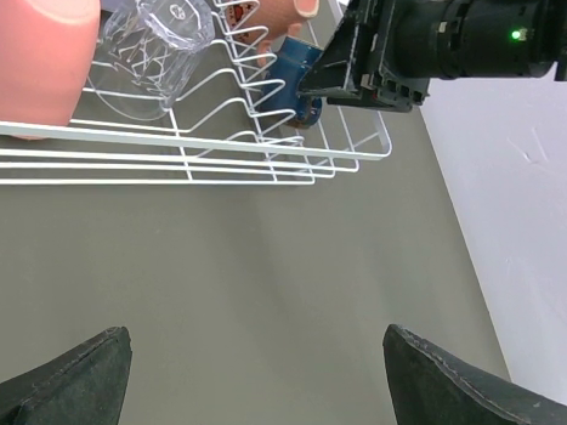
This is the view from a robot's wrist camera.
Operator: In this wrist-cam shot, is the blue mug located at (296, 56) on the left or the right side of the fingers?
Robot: right
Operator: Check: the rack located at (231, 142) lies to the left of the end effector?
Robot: yep
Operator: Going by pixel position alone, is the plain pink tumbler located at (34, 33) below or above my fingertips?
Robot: above
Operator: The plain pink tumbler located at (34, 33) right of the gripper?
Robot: nope
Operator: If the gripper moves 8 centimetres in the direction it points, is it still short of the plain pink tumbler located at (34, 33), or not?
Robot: yep
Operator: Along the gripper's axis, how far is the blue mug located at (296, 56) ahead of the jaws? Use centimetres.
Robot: 39
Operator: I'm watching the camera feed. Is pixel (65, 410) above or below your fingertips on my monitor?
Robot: below
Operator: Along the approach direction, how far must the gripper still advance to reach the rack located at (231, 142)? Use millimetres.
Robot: 289
